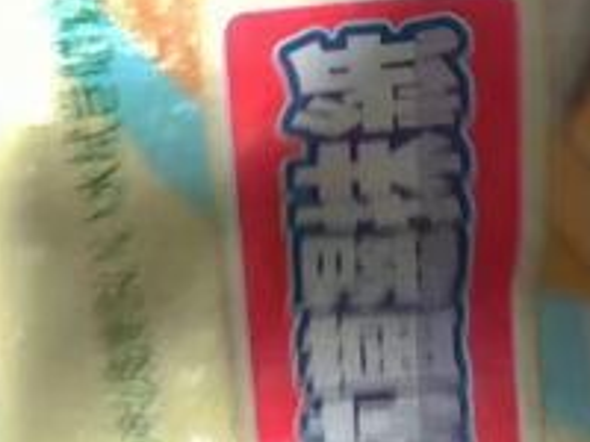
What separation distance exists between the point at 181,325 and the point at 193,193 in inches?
0.80

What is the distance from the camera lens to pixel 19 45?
5.18 inches

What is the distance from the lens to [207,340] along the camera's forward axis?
14.2 centimetres

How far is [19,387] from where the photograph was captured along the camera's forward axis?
0.486ft

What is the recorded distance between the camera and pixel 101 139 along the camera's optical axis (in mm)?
134

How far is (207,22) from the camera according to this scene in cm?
12.9

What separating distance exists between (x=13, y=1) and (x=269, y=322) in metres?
0.059

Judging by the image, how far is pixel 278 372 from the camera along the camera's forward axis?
0.470 ft

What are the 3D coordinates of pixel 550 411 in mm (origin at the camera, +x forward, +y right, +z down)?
(151, 38, 28)

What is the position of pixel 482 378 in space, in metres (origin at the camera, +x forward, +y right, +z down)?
(0.149, 0.028, 0.023)

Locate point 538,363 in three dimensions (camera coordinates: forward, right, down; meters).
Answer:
(0.150, 0.036, 0.021)

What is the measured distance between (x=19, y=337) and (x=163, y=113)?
0.132 feet

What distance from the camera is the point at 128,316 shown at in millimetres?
141

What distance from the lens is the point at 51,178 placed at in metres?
0.136

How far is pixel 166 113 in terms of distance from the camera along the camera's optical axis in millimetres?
132

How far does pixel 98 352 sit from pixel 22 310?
13 millimetres

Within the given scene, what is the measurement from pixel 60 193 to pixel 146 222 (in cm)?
1.3
